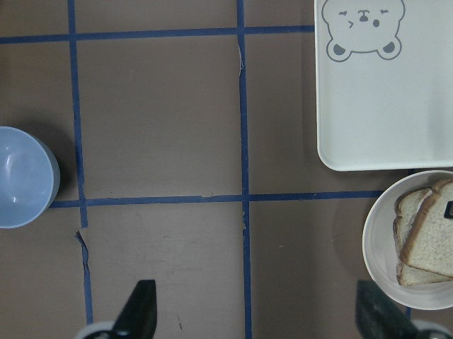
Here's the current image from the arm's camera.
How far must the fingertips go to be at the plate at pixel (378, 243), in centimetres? ~38.1 cm
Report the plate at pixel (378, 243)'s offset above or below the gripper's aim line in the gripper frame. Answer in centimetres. Down by 8.2 cm
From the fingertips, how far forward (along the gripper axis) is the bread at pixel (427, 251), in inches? ~11.3 in
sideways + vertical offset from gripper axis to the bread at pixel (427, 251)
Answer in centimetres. Right by 26.4 cm / down by 8.6 cm
